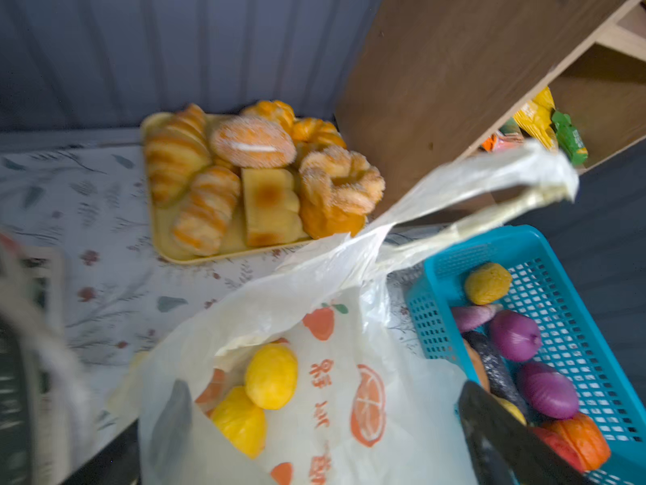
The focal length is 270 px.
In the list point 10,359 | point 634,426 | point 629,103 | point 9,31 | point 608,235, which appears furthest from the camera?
point 608,235

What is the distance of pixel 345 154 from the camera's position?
401 mm

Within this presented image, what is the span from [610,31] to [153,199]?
45.3cm

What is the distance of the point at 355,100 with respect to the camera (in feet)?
1.543

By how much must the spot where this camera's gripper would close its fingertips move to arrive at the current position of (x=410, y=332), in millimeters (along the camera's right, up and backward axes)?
(134, -76, -318)

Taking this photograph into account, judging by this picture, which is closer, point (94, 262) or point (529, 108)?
point (94, 262)

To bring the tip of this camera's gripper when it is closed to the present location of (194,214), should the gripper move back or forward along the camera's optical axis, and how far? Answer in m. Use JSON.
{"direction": "forward", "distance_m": 0.224}

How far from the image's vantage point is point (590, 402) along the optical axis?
1.310 feet

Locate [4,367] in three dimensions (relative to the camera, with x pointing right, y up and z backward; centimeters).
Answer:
(-19.9, -7.3, -17.0)

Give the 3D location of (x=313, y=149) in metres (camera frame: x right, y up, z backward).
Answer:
(-0.014, 0.137, -0.428)

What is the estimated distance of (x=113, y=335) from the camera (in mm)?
289

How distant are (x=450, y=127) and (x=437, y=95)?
4.1 cm

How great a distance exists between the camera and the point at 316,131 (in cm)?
45.6

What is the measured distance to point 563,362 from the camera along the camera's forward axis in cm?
42.2

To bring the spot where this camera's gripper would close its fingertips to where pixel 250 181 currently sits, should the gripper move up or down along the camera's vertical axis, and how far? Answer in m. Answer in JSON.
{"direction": "up", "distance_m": 0.126}

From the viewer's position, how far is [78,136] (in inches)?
14.53

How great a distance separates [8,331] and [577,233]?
801 millimetres

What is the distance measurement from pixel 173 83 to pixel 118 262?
0.237 metres

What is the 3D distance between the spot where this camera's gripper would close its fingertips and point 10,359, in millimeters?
218

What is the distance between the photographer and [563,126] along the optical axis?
1.374 feet

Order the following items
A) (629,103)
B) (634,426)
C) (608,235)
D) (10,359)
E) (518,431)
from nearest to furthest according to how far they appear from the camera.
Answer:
1. (518,431)
2. (10,359)
3. (634,426)
4. (629,103)
5. (608,235)

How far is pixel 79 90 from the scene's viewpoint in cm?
34.0

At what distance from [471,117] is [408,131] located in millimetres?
92

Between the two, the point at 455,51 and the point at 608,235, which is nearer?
the point at 455,51

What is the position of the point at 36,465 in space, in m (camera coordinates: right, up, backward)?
(-0.184, -0.133, -0.174)

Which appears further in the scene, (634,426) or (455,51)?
(634,426)

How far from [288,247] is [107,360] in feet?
0.760
